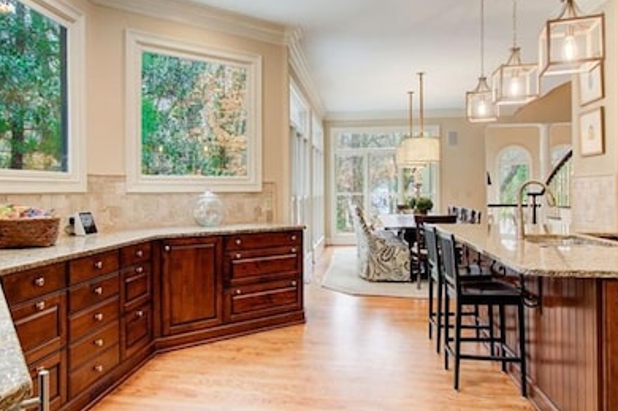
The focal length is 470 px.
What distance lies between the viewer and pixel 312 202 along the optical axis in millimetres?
8753

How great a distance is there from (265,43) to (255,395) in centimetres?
343

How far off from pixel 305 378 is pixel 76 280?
1568 millimetres

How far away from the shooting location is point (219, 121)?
4.60 meters

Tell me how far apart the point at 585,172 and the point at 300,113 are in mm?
4093

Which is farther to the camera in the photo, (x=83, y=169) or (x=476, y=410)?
(x=83, y=169)

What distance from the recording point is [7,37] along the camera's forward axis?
296cm

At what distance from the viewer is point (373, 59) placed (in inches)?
247

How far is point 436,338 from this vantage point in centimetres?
392

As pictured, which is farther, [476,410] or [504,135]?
[504,135]

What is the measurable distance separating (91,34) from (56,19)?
1.19ft

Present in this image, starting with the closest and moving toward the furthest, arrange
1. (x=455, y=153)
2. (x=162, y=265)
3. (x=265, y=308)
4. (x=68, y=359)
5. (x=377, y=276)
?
1. (x=68, y=359)
2. (x=162, y=265)
3. (x=265, y=308)
4. (x=377, y=276)
5. (x=455, y=153)

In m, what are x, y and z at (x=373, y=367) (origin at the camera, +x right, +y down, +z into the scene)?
(0.44, 1.12, 3.37)

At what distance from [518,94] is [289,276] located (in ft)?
7.96

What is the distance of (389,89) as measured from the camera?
820 cm

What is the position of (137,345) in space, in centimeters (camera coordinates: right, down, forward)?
(-120, 96, 326)

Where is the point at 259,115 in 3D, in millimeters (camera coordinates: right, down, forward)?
(-515, -917, 4744)

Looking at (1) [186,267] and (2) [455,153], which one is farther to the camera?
(2) [455,153]

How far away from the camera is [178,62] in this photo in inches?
170

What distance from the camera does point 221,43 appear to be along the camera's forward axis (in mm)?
4534

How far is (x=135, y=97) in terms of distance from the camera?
158 inches

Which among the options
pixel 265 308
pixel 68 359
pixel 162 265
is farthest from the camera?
pixel 265 308

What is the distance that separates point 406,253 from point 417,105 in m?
4.46
